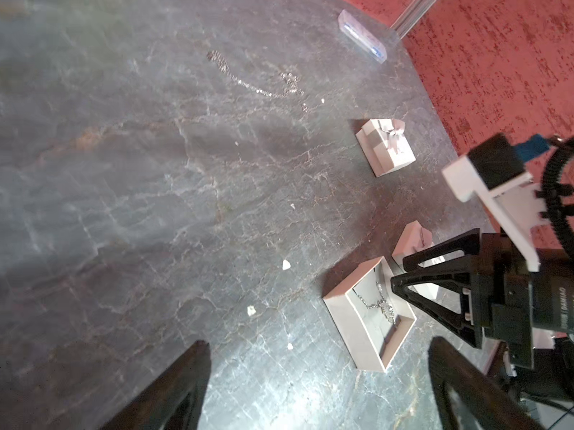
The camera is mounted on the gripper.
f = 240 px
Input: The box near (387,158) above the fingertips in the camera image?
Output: yes
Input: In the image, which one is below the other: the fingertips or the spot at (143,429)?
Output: the spot at (143,429)
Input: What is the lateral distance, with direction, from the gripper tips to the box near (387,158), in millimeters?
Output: right 98 mm
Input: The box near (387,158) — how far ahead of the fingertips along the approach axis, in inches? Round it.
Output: 11 in
